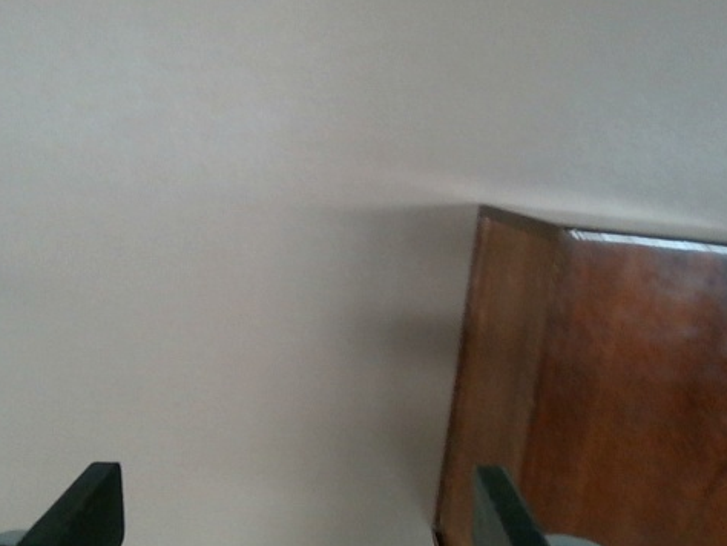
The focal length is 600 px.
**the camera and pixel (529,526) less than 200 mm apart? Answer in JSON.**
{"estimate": true}

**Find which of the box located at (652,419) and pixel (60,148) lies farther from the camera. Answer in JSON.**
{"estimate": "pixel (60,148)"}

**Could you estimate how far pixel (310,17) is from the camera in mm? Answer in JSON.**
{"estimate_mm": 536}

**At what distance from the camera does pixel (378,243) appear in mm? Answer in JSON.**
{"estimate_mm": 575}

